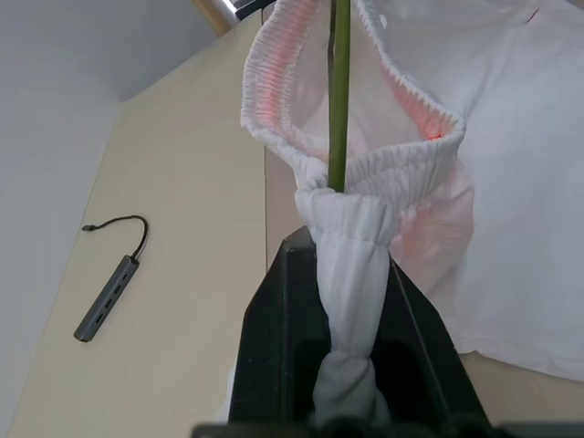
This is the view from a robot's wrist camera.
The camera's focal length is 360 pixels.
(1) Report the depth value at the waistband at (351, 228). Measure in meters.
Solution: ~0.062 meters.
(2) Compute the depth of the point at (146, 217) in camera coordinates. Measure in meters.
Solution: ~0.511 meters.
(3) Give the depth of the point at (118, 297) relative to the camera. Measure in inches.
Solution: ~17.9 inches.
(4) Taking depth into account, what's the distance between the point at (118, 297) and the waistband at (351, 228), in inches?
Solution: ~18.3 inches.
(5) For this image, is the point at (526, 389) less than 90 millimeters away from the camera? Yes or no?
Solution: No.
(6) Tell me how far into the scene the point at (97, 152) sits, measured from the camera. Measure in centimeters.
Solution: ~67.9 centimeters.
